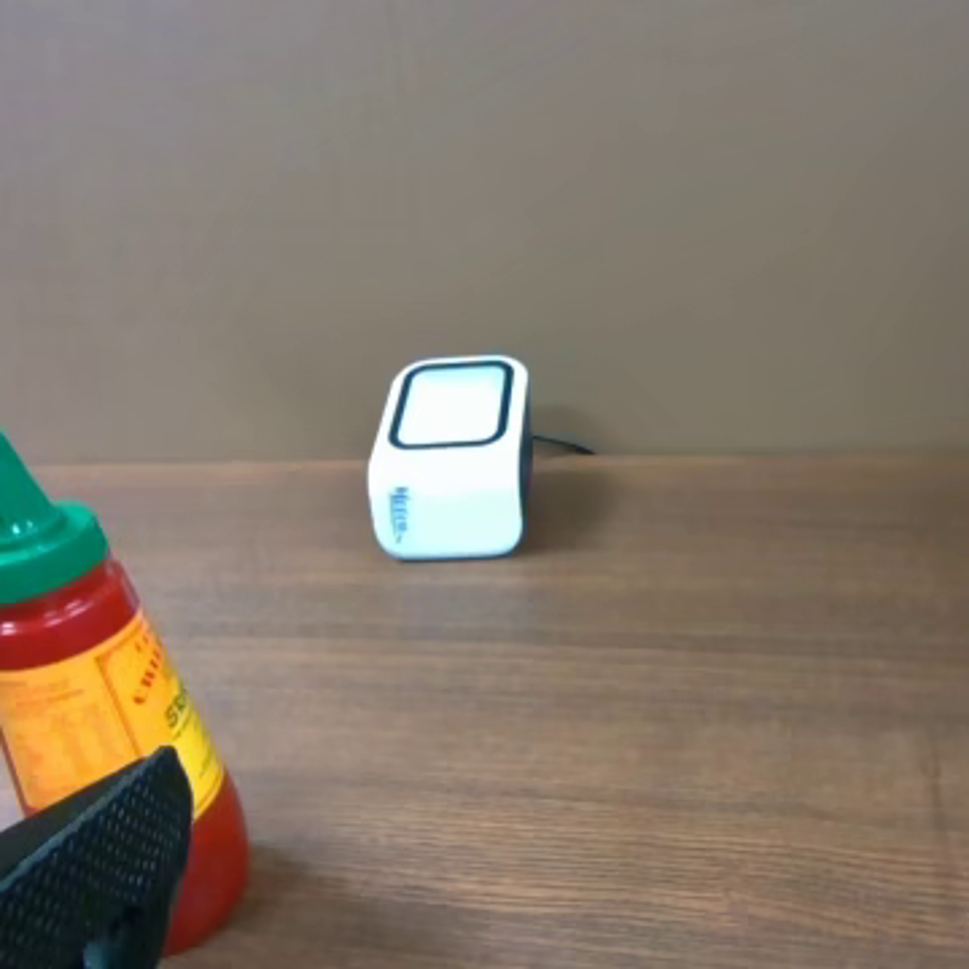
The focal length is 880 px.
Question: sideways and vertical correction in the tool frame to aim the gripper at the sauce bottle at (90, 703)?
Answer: left 159 millimetres, down 99 millimetres

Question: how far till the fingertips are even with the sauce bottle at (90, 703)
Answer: 138 millimetres

